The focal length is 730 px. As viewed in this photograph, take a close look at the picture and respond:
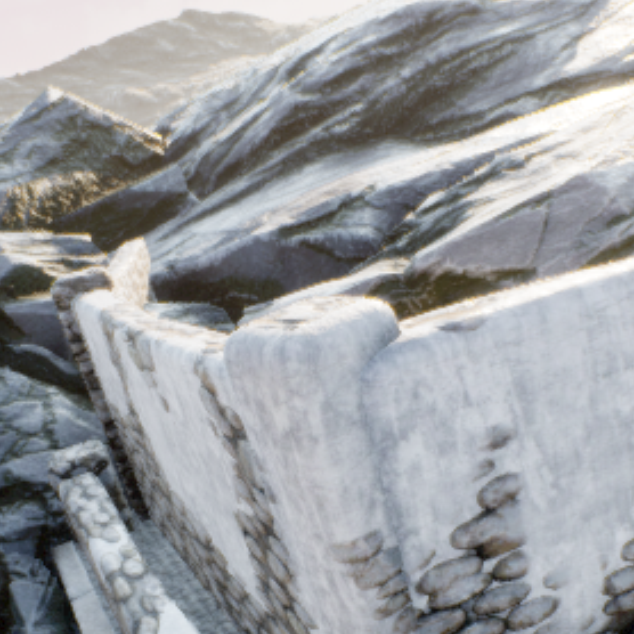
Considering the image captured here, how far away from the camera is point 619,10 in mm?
17332

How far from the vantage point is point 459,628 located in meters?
3.89

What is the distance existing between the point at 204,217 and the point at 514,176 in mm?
8368

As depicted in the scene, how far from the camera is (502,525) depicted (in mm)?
3872

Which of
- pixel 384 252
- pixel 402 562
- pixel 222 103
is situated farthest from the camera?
pixel 222 103

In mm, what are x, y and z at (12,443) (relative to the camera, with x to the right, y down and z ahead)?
(-4234, 1779, 9853)

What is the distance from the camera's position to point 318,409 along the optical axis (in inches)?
133

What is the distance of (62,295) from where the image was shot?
28.2ft

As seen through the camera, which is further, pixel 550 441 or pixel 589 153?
pixel 589 153

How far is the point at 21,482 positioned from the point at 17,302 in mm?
3164

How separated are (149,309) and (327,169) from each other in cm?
570

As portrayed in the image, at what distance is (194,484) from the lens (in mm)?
5915

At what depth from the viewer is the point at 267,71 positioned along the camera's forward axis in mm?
20790

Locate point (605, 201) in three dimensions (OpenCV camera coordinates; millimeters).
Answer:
(2884, -1104, 7652)

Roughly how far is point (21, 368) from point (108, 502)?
13.6 feet

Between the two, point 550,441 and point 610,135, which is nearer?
point 550,441

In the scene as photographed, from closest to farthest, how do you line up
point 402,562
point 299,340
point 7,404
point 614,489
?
point 299,340
point 402,562
point 614,489
point 7,404

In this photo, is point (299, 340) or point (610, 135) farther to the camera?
point (610, 135)

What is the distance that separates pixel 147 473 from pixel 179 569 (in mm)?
1144

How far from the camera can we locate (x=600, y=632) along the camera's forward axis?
13.8 feet

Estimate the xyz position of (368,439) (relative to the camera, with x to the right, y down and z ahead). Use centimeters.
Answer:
(25, 61, 354)

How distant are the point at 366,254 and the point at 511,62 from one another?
7.78 meters

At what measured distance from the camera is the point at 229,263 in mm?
12843
